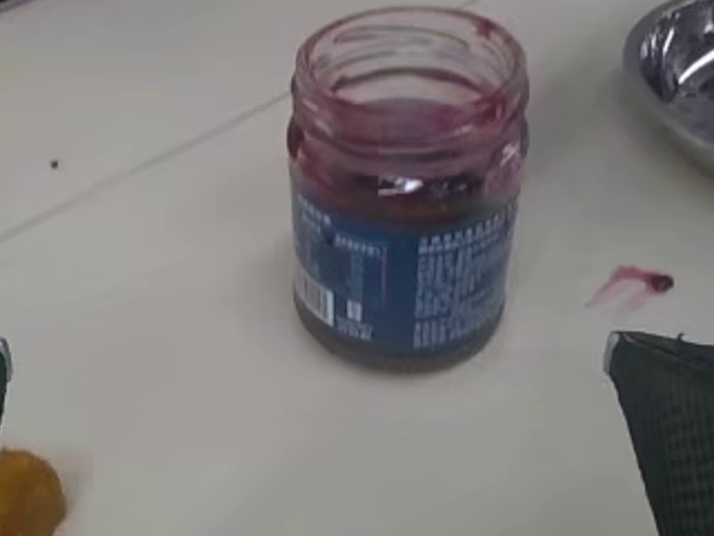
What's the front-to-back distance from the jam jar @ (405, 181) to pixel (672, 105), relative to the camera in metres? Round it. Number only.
0.12

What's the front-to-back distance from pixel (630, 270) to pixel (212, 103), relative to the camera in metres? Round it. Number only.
0.07

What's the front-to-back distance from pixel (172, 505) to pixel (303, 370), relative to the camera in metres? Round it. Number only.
0.03

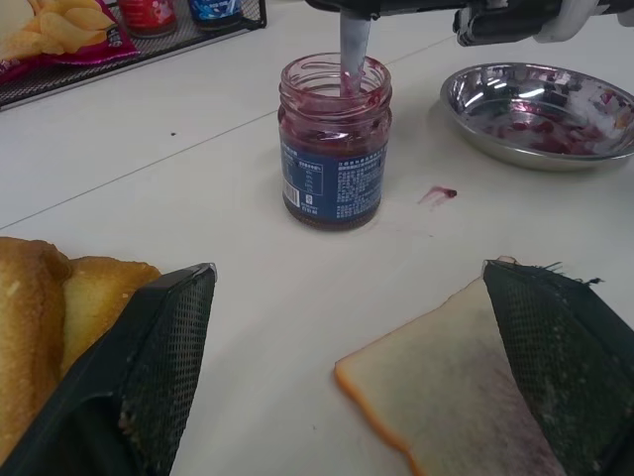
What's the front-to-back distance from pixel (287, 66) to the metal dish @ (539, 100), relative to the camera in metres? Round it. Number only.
0.12

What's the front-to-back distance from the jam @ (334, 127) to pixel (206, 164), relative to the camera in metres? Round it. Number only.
0.09

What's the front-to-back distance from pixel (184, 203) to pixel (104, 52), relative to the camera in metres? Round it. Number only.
0.13

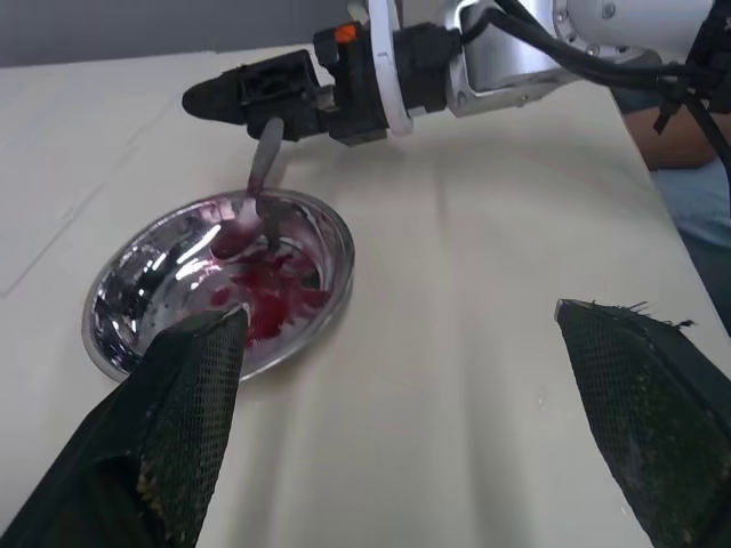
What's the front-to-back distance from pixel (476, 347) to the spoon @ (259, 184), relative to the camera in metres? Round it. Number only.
0.07

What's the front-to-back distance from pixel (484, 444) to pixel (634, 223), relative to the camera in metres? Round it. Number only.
0.07

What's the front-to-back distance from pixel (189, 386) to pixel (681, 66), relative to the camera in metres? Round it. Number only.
0.13

